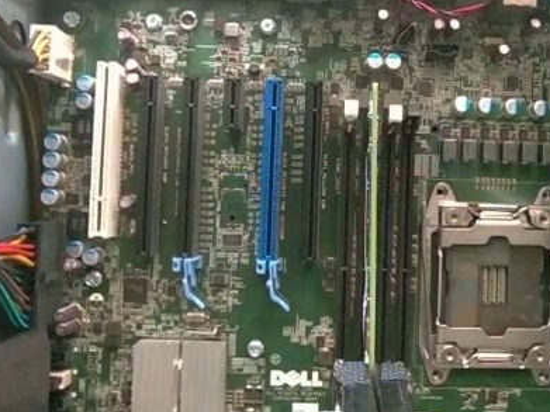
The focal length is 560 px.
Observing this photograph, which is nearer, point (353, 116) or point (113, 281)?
point (353, 116)

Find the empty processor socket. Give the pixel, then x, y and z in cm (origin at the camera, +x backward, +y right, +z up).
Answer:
[490,280], at (-27.7, 11.1, -3.9)

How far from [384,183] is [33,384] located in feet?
0.608

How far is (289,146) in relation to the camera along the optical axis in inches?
11.29

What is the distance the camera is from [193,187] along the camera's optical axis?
0.936ft

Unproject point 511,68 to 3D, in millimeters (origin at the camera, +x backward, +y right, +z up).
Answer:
(-277, 125, 73)

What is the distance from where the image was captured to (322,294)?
0.287 meters

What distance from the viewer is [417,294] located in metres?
0.281

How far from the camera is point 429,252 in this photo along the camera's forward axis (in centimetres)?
27.9

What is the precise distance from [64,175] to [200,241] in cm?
7.6

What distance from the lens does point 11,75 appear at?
0.902 feet

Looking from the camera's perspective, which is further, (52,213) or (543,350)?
(52,213)

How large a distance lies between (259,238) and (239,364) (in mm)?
66

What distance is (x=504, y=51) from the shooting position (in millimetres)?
266

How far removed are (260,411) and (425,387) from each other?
0.085 metres

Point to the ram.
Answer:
(376, 208)

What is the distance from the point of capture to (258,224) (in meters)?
0.289

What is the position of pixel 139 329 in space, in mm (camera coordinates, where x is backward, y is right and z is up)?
(-294, -67, -62)
